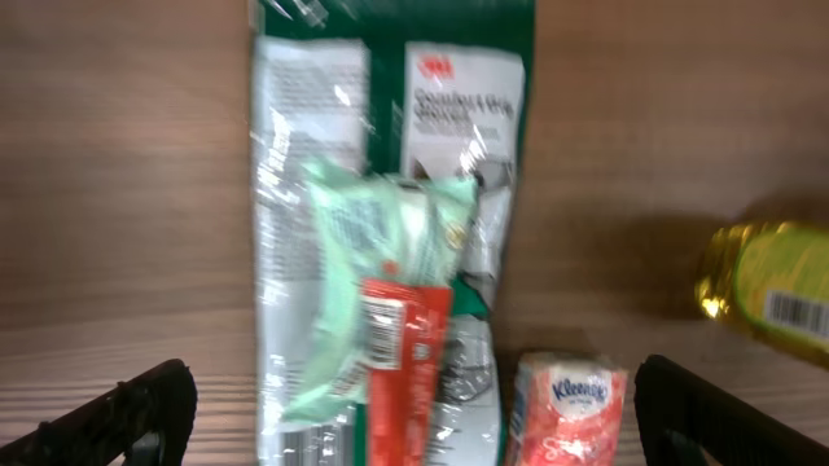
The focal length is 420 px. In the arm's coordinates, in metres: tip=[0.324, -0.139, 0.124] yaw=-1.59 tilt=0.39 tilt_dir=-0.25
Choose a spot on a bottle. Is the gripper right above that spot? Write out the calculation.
Bottle: pixel (764, 266)
Going straight down, the gripper lands at: (396, 307)
Error right in the image: about 0.185 m
Error up in the image: about 0.011 m
Image right, in the arm's axes = (cos(yaw), sin(yaw)) = (cos(-1.59), sin(-1.59)) = (-0.019, -1.000)
Image up, in the arm's axes = (-sin(yaw), cos(yaw)) = (1.000, -0.019)
Move = error right * image right + error up * image up = 0.185 * (-0.019, -1.000) + 0.011 * (1.000, -0.019) = (0.007, -0.185) m
Goal = tip + move = (0.324, -0.139) + (0.007, -0.185) = (0.331, -0.324) m
Length of the move = sqrt(0.007^2 + (-0.185)^2) = 0.185 m
Lined up (within 0.02 m)? 0.185 >= 0.02, so no
